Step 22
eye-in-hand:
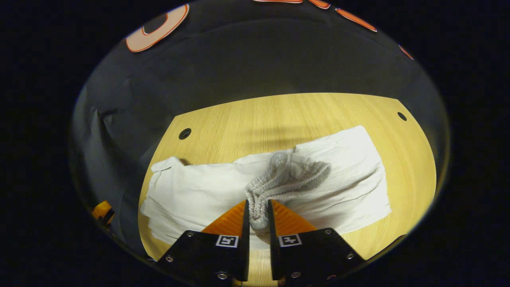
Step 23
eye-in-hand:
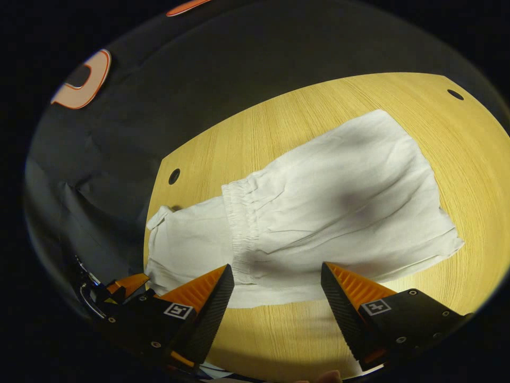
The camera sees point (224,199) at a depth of 9.2 inches.
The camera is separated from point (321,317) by 5.9 inches.
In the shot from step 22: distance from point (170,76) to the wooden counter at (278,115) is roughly 16.3 inches
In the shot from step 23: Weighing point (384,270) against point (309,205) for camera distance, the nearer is point (384,270).
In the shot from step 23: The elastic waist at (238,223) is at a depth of 8.8 inches.
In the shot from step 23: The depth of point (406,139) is 5.5 inches.
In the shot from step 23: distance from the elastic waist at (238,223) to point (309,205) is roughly 3.8 inches
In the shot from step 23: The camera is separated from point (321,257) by 5.6 inches.
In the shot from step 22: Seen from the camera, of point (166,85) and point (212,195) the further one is point (166,85).
